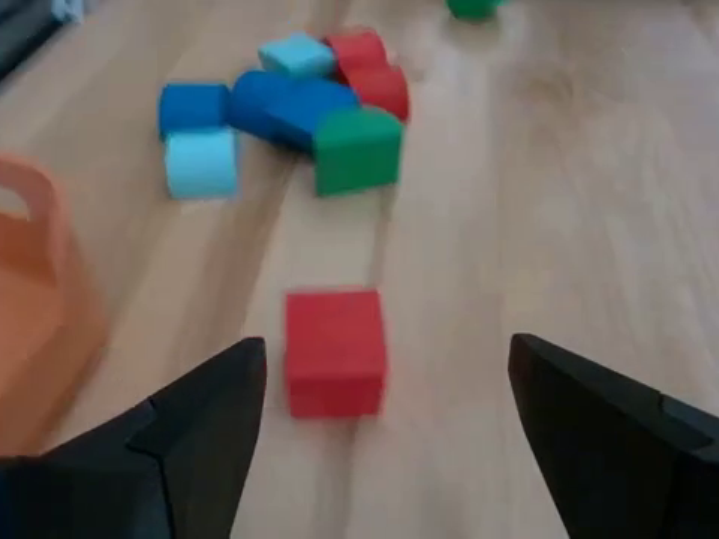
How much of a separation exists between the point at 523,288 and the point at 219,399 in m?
0.142

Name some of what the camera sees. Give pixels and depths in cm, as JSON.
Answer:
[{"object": "single red cube", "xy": [334, 352], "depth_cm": 13.7}]

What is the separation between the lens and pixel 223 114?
9.19 inches

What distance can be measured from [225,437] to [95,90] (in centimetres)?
26.1

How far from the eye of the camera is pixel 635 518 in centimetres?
6.8

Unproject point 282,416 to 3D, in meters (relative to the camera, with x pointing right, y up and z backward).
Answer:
(-0.025, -0.047, -0.154)

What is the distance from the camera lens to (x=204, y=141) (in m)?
0.212

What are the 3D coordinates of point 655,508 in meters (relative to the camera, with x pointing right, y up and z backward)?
(0.039, -0.031, -0.065)

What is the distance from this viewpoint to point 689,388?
0.166 metres

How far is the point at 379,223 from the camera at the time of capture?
0.687ft

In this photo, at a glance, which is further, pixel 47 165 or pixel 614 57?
pixel 614 57

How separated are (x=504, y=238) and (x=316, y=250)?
7.8cm

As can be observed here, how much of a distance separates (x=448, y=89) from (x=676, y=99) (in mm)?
127

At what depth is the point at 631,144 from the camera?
0.819 feet

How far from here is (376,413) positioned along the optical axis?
0.155 metres

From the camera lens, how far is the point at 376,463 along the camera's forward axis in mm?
147

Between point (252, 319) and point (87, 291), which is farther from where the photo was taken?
point (252, 319)

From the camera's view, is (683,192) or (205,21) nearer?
(683,192)
